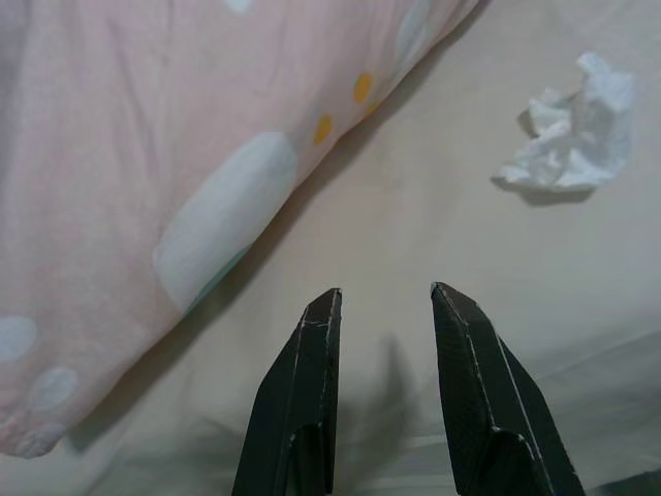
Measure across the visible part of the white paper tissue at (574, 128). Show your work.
Physical span: about 5.1 cm
Endpoints: (529, 108), (629, 153)
Span in the image = sqrt((629 - 529)^2 + (153 - 108)^2) = 110 px
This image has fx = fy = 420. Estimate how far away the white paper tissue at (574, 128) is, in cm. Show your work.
Distance = focal length * physical span / span in the image = 420 * 5.1 / 110 = 19.5 cm
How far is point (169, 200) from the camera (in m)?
0.130
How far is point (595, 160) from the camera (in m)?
0.175
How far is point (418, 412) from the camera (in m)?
0.158
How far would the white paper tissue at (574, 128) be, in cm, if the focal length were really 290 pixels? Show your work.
Distance = focal length * physical span / span in the image = 290 * 5.1 / 110 = 13.4 cm
